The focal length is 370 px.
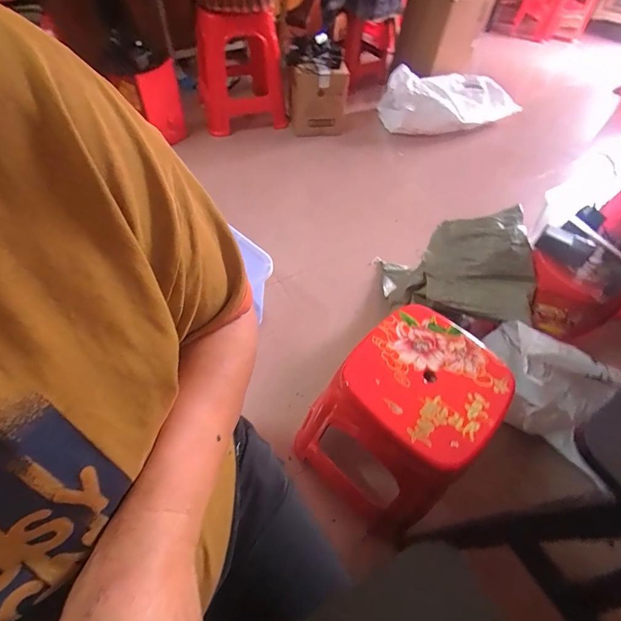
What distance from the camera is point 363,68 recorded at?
197.8 cm

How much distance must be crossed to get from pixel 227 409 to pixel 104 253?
5.77 inches

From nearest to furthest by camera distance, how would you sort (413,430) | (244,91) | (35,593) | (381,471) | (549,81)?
(35,593) → (413,430) → (381,471) → (244,91) → (549,81)

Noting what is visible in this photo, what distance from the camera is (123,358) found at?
0.653ft

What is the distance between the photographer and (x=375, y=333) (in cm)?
69.8

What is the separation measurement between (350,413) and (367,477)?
1.288 ft

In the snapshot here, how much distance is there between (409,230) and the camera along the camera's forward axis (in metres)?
1.461

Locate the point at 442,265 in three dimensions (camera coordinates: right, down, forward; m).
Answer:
(0.361, -0.123, 1.015)

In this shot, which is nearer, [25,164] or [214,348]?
[25,164]

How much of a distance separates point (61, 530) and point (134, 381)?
79mm

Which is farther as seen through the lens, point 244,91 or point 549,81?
point 549,81

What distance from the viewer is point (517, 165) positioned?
1.644m

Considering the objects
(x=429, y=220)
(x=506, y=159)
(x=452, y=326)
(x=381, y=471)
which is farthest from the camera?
(x=506, y=159)

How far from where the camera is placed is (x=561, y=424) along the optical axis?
0.903 m

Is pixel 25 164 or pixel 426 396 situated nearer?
pixel 25 164

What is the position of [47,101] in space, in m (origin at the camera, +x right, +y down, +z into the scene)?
(-0.107, -0.085, 0.152)

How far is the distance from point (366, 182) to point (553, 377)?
1.133 metres

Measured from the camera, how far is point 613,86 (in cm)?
209.1

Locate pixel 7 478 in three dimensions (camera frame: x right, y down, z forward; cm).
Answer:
(-13.5, 7.5, 16.5)

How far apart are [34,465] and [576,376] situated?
3.262ft

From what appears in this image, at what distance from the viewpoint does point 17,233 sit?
0.155 m

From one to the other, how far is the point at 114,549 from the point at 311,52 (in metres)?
1.822

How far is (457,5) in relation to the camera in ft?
5.676
